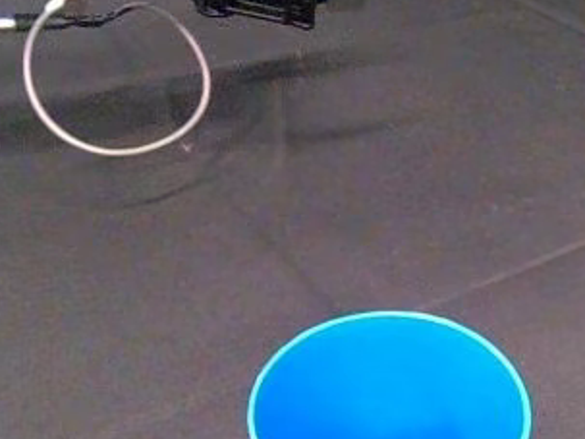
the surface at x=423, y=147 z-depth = 43.3 cm
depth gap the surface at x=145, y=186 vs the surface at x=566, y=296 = 10.2 cm
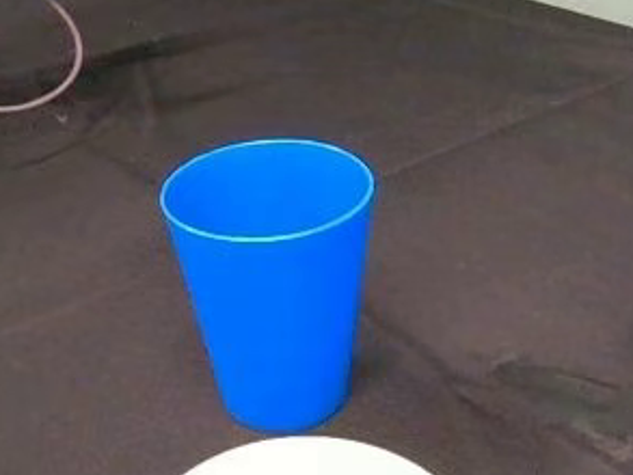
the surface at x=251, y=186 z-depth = 28.8 cm
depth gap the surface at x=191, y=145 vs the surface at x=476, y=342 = 16.0 cm
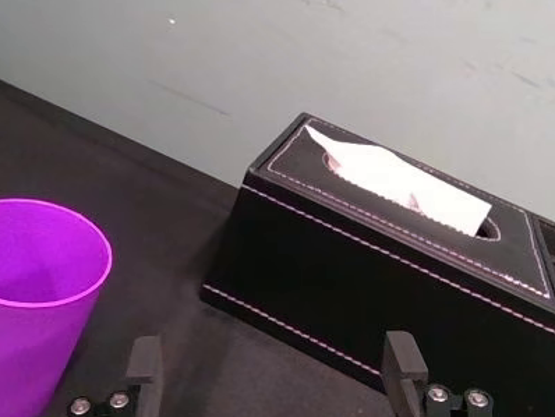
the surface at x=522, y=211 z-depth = 37.6 cm
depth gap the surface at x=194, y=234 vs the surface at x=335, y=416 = 8.9 cm
